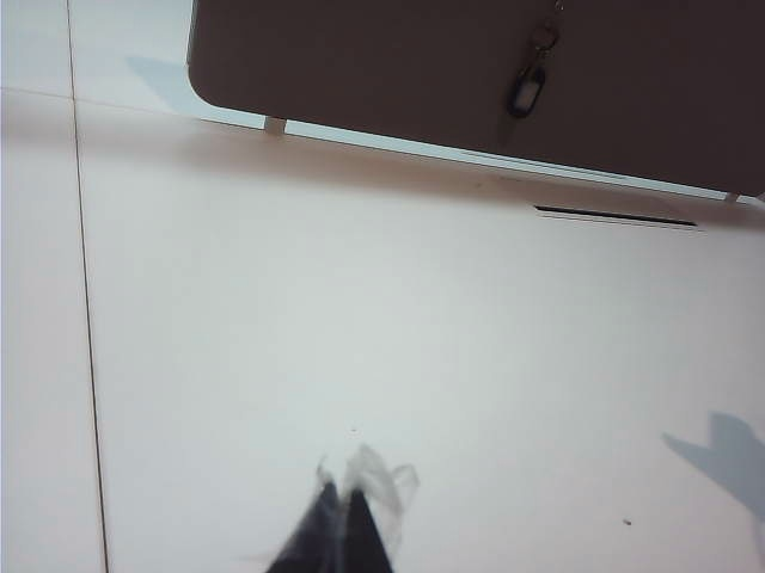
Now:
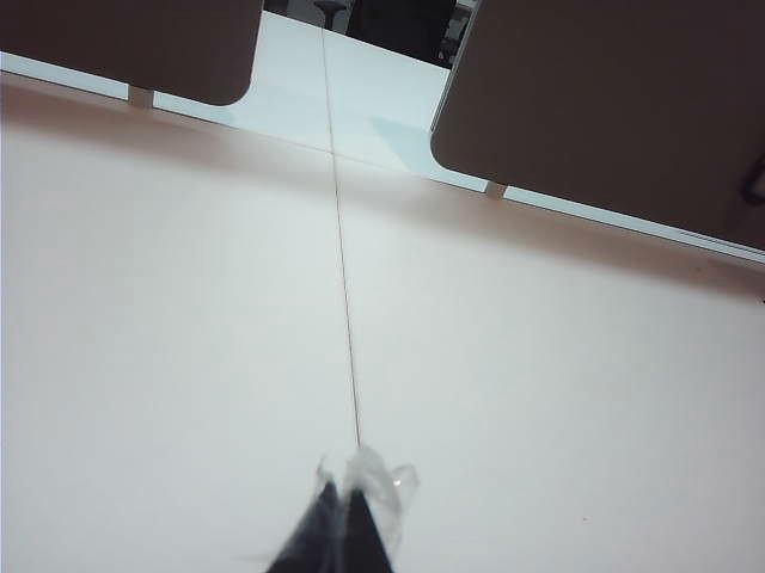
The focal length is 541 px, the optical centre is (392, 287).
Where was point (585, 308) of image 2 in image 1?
[367, 233]
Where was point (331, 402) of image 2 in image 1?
[60, 374]
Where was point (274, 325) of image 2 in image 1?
out of view
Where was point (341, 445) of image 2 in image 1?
[71, 418]
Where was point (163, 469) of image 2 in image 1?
out of view
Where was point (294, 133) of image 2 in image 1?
[22, 79]
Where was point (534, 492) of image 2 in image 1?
[303, 417]
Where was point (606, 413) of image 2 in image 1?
[382, 328]
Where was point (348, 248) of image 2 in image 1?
[90, 202]
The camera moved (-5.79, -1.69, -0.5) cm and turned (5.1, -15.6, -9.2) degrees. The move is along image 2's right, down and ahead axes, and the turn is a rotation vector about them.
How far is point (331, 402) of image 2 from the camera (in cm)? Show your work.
Same point in image 1: (60, 374)
Lens distortion: small
With the camera's turn undone = (60, 374) rotated by (-5.1, 15.6, 9.2) degrees = (222, 373)
Disparity in x = 222 - 331 = -109 px
Pixels from centre = 222 - 392 = -170 px
Depth = (focal length * move right - pixels from centre * move ahead) / disparity = (541 * (-5.79) - (-170) * (-0.5)) / (-109) = (-3132.39 - 85) / (-109) = -3217.39 / (-109) = 29.5 cm
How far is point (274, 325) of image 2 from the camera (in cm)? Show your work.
Same point in image 1: out of view, so can't triangulate
Estimated depth ~ 34.2 cm
